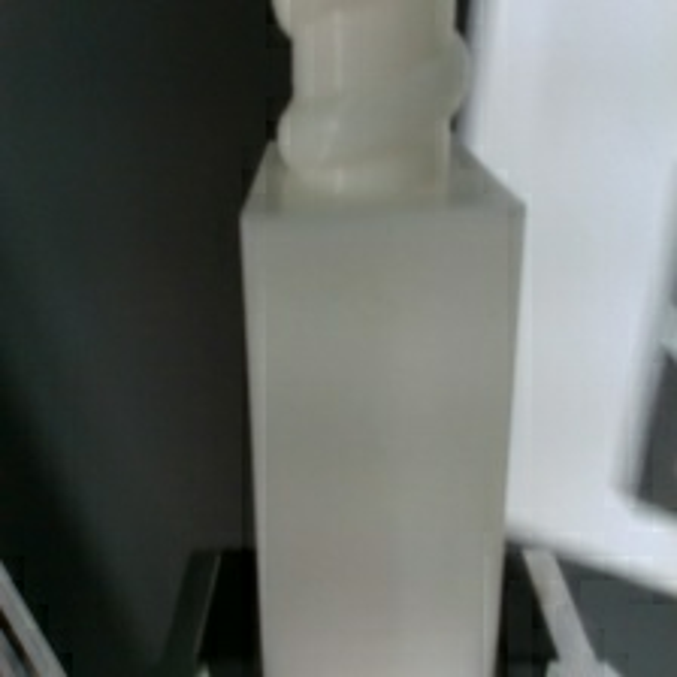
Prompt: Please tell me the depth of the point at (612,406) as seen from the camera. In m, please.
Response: I'd estimate 0.136 meters.

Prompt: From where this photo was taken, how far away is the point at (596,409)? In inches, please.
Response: I'd estimate 5.4 inches.

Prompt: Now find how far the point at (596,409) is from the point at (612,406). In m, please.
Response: I get 0.004 meters.

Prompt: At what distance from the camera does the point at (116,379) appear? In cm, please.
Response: I'd say 13.8 centimeters.

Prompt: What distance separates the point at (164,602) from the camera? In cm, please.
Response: 15.4 centimeters from the camera.

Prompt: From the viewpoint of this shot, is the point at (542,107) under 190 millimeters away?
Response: Yes

